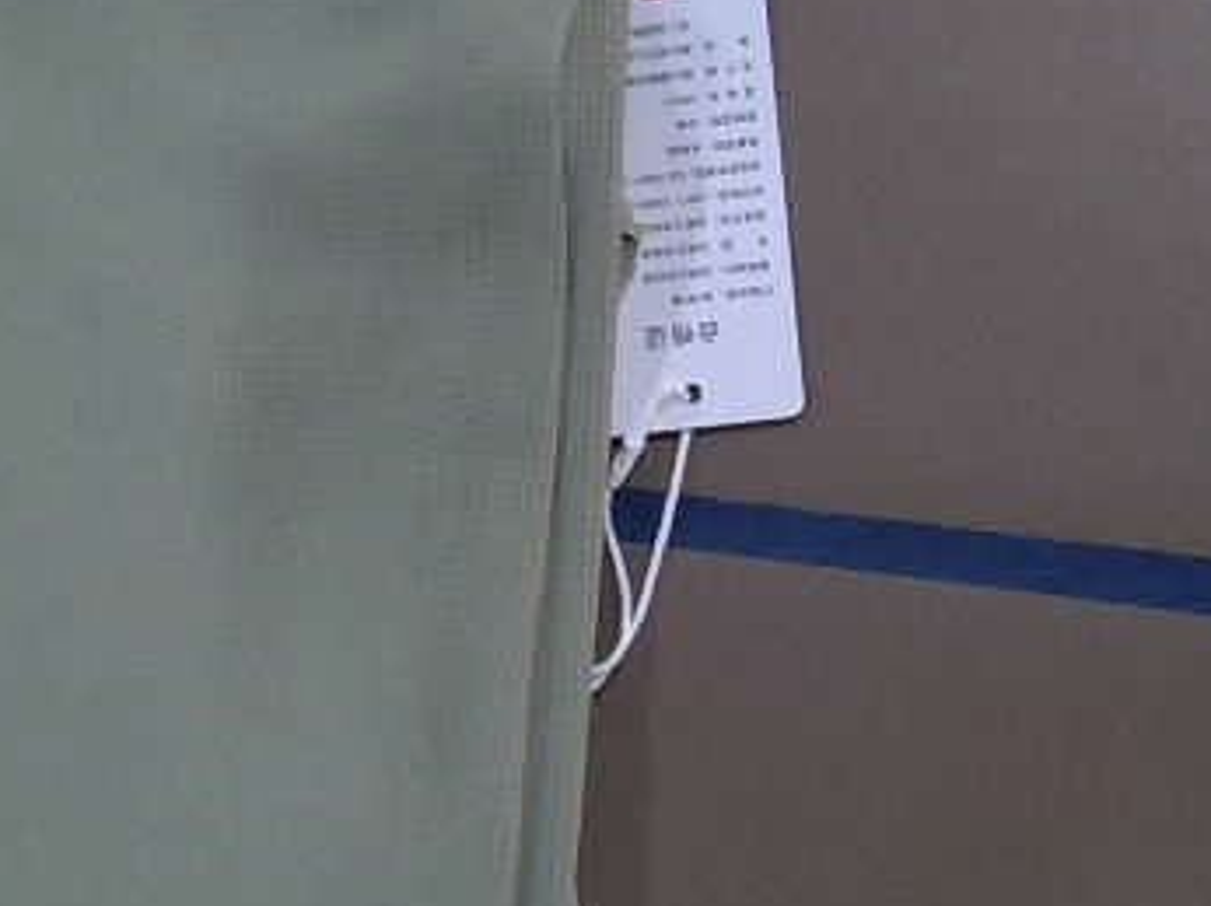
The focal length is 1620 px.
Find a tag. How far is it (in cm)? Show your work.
Position in the image: (712, 323)
Edges: (624, 163), (777, 150)
Apparent size = sqrt((777 - 624)^2 + (163 - 150)^2) = 154 px
Real size: about 2.8 cm
Distance from the camera = focal length * real size / apparent size = 1620 * 2.8 / 154 = 29.5 cm
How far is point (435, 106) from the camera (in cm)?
28.9
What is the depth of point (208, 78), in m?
0.296
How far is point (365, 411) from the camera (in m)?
0.290
